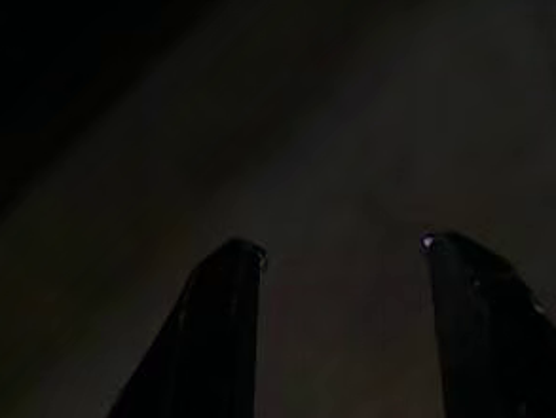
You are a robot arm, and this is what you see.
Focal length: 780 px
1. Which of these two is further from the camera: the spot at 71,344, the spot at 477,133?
the spot at 477,133
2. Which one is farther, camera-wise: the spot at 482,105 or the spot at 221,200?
the spot at 482,105
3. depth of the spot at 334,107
roughly 20.7 centimeters
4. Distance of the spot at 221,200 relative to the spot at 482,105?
roughly 9.0 centimeters
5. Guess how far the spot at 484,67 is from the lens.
roughly 22.8 centimeters
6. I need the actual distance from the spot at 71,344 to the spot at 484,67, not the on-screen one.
roughly 14.2 centimeters
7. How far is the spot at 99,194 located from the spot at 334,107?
roughly 6.7 centimeters
